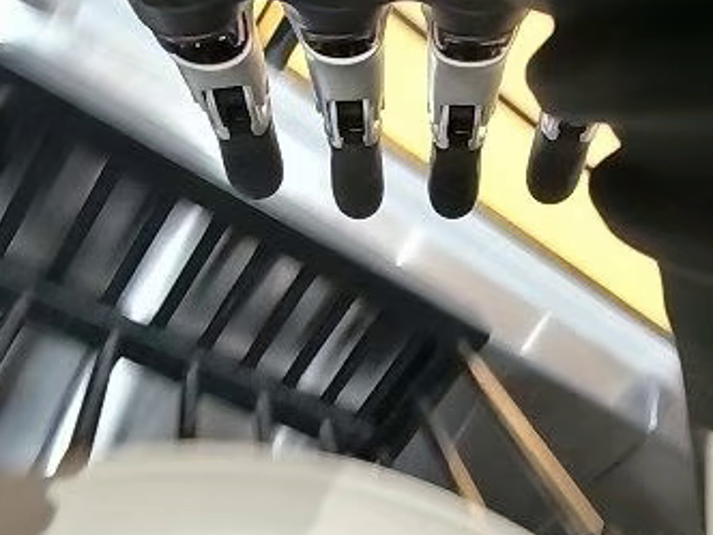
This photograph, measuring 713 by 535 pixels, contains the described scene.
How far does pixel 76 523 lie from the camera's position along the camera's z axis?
124 millimetres

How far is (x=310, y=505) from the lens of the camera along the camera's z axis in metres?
0.145

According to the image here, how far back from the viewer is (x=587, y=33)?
0.200 ft

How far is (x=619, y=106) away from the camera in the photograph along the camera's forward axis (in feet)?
0.199

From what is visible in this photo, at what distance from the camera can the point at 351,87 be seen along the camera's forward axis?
6.55 inches

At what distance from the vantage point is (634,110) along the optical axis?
59 millimetres

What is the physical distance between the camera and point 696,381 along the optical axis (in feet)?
0.252

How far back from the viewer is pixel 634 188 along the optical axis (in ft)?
0.211
